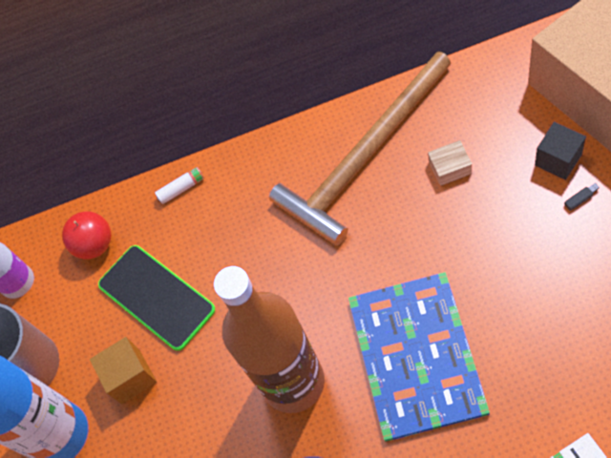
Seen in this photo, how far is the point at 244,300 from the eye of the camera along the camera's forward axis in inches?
30.65

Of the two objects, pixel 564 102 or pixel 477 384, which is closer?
pixel 477 384

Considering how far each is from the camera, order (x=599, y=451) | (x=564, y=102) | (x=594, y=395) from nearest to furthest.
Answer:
(x=599, y=451), (x=594, y=395), (x=564, y=102)

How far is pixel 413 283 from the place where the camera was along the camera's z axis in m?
1.055

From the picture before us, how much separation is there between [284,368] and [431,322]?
0.733 feet

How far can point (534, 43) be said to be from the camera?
42.70 inches

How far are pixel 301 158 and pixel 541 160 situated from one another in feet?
1.018

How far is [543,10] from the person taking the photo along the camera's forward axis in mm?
1605

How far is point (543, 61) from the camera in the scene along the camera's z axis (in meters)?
1.094

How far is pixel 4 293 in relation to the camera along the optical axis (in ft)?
3.732

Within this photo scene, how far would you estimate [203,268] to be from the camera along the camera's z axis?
112.4cm

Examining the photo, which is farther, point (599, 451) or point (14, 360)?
point (14, 360)

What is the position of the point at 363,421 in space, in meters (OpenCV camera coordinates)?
(0.066, 0.219, 1.003)

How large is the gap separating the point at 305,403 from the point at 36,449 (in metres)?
0.300

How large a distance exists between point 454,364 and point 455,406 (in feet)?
0.159

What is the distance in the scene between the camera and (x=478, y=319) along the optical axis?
3.390ft

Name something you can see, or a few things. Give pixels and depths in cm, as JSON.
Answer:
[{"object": "book", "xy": [417, 357], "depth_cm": 101.4}, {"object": "phone", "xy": [157, 298], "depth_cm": 110.7}, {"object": "block", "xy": [122, 370], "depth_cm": 102.7}, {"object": "plug", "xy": [580, 197], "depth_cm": 106.9}]

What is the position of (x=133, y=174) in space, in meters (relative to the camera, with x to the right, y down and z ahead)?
(-0.313, -0.100, 1.613)
